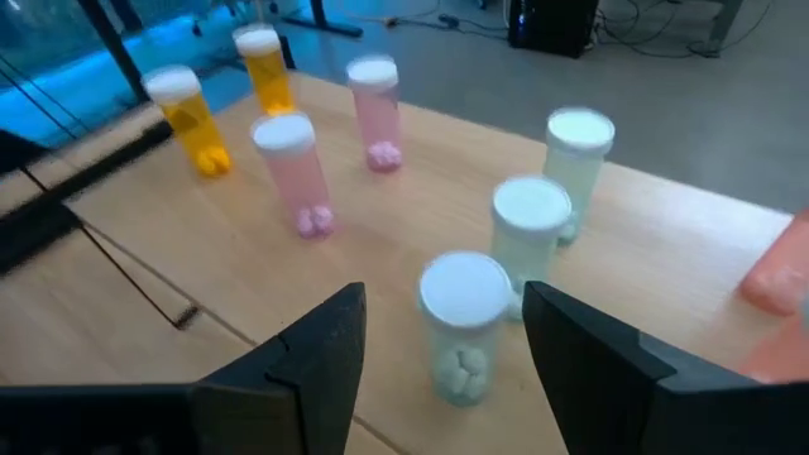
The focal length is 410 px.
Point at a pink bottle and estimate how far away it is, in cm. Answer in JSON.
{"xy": [285, 132], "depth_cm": 17.9}
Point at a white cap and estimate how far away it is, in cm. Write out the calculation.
Position in the image: (464, 286)
Edge pixels: (420, 290), (510, 290)
Size in the image = 510 - 420 = 90 px
Physical size ≈ 2.5 cm
Distance from the camera = focal length * physical size / size in the image = 410 * 2.5 / 90 = 11.4 cm
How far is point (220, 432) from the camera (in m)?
0.039
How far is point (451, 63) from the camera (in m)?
2.444
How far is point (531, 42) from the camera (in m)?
2.498
